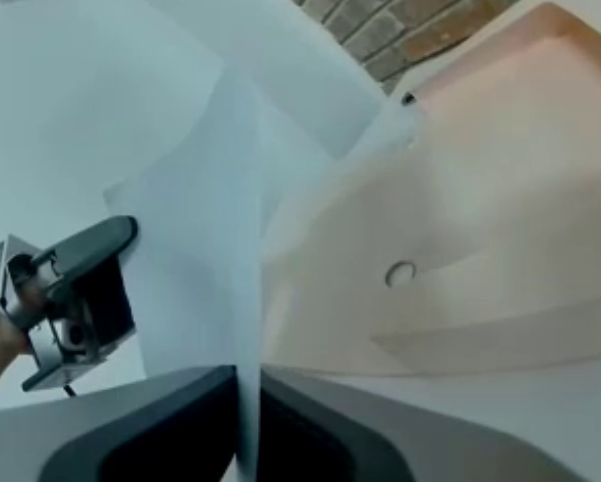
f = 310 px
- Guess how far the spot at (x=83, y=50) is from the lens.
- 0.509 m
- Report the depth value at the spot at (x=105, y=58).
- 0.529 m
- What's the camera's distance to the spot at (x=411, y=48)?
- 0.488 m
- the depth at the spot at (x=222, y=29)?
- 0.521 m
- Tell me: the spot at (x=15, y=343) or the spot at (x=3, y=23), which is nearer the camera?
- The spot at (x=15, y=343)
